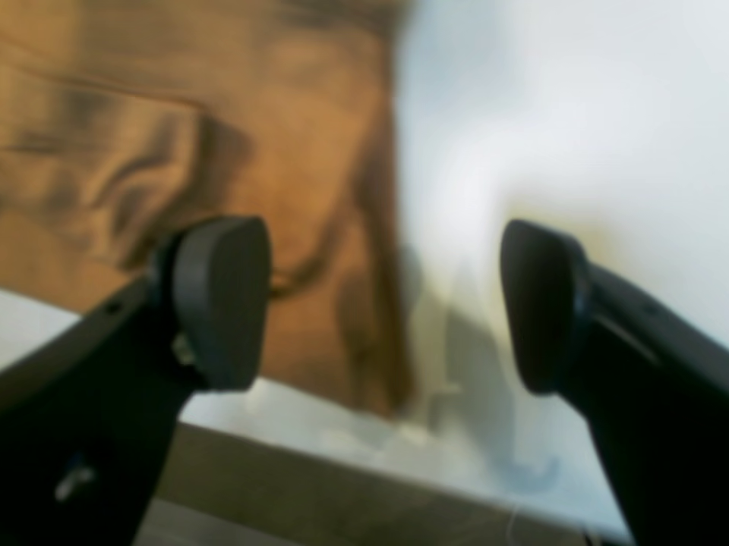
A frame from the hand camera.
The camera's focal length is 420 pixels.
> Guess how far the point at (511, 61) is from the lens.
~13.9 centimetres
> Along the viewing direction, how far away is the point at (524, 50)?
~13.7 centimetres
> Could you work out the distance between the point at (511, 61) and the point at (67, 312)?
~23.5 centimetres
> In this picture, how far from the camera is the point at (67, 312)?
~21.7 centimetres
